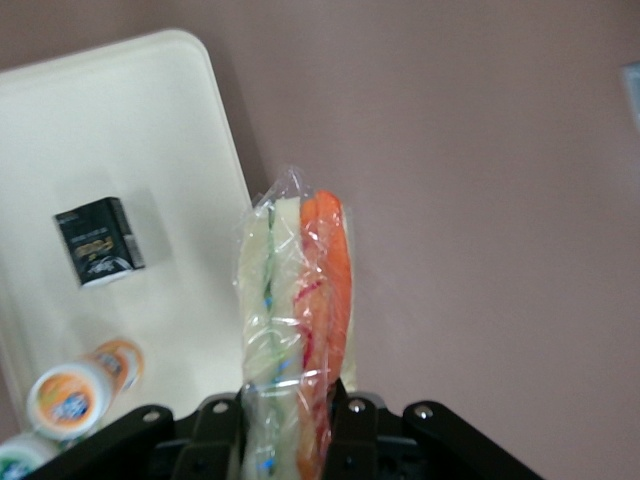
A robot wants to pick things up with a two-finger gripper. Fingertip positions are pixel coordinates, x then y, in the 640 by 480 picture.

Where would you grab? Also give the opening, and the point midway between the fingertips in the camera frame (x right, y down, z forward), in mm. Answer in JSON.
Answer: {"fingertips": [[114, 192], [124, 285]], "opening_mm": 90, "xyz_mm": [-197, -1, 368]}

